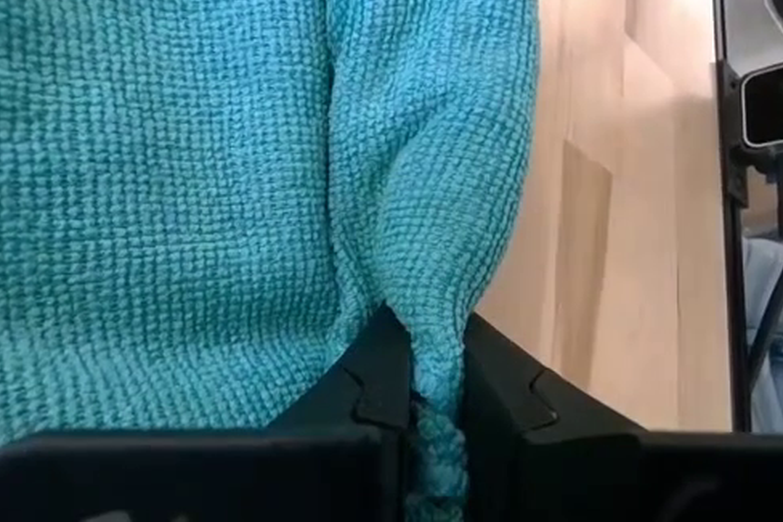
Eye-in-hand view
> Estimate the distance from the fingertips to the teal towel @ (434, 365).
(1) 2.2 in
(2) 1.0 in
(2)
